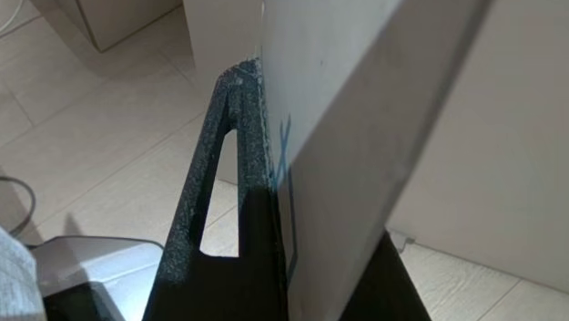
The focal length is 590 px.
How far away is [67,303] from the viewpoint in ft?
2.316

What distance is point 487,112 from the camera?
0.664 metres

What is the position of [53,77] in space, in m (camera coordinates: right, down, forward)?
(-0.499, -0.177, 1.207)

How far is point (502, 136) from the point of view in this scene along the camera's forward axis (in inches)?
27.24

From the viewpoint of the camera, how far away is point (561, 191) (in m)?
0.750

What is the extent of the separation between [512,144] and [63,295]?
55.3cm

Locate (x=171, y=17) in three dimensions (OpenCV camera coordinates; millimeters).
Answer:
(-254, -317, 1269)

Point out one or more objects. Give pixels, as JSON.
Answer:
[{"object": "card", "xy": [377, 38]}]

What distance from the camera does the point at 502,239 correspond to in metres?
0.901

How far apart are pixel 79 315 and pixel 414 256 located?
0.555 m

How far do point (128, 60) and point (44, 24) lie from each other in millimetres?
242

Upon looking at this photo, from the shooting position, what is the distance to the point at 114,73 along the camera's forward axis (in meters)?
1.212

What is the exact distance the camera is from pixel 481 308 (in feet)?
3.206

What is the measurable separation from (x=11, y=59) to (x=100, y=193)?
1.363 ft

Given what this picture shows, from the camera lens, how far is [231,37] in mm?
690
